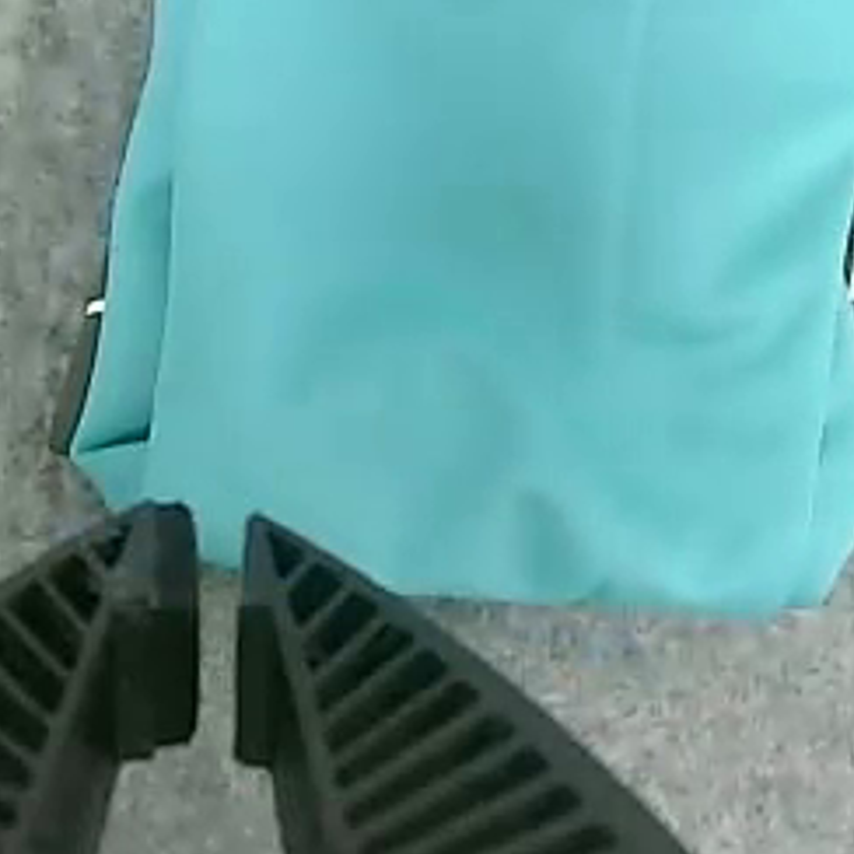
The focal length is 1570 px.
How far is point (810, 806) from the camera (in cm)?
34.7
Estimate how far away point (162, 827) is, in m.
0.304
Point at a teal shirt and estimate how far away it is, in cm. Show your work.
Location: (516, 197)
Edges: (145, 90), (852, 209)
Span in the image = √((852 − 145)² + (209 − 90)²) = 717 px
Actual span ≈ 14.1 cm
Depth = focal length × actual span ÷ span in the image = 1570 × 14.1 ÷ 717 = 30.9 cm
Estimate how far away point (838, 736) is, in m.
0.351
